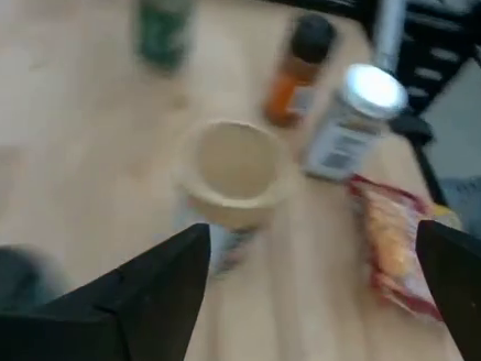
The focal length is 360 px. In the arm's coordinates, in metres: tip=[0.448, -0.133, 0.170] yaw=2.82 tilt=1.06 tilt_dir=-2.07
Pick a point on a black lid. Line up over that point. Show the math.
Black lid: pixel (315, 33)
Where the gripper would land: (215, 353)
Gap right in the picture ~ 0.037 m
Gap up in the picture ~ 0.219 m
Picture right, in the arm's axes = (cos(yaw), sin(yaw)) = (cos(2.82), sin(2.82)) = (-0.949, 0.316)
Picture up, in the arm's axes = (-sin(yaw), cos(yaw)) = (-0.316, -0.949)
Move = gap right * picture right + gap up * picture up = 0.037 * (-0.949, 0.316) + 0.219 * (-0.316, -0.949) = (-0.104, -0.196) m
Goal = tip + move = (0.448, -0.133) + (-0.104, -0.196) = (0.344, -0.329) m
Length of the move = sqrt((-0.104)**2 + (-0.196)**2) = 0.222 m
Lined up to begin with (within 0.02 m)? 0.222 >= 0.02, so no
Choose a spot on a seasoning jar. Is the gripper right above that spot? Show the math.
Seasoning jar: pixel (291, 97)
Where the gripper would land: (215, 353)
Gap right in the picture ~ 0.036 m
Gap up in the picture ~ 0.207 m
Picture right, in the arm's axes = (cos(yaw), sin(yaw)) = (cos(2.82), sin(2.82)) = (-0.949, 0.316)
Picture up, in the arm's axes = (-sin(yaw), cos(yaw)) = (-0.316, -0.949)
Move = gap right * picture right + gap up * picture up = 0.036 * (-0.949, 0.316) + 0.207 * (-0.316, -0.949) = (-0.100, -0.185) m
Goal = tip + move = (0.448, -0.133) + (-0.100, -0.185) = (0.348, -0.318) m
Length of the move = sqrt((-0.100)**2 + (-0.185)**2) = 0.210 m
Lined up (within 0.02 m)? 0.210 >= 0.02, so no
